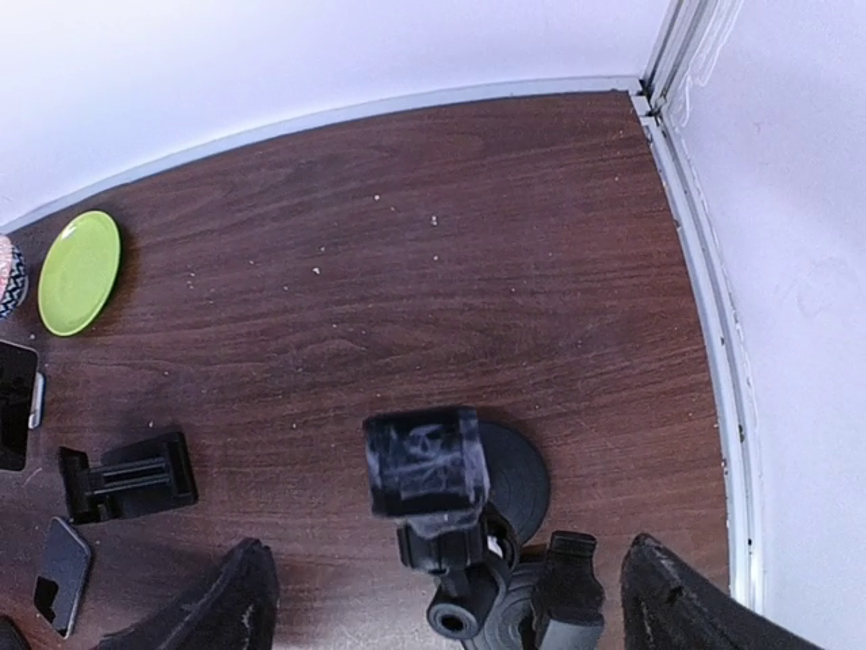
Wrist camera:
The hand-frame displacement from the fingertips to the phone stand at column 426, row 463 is 0.005 m left, 0.017 m up and 0.017 m forward.
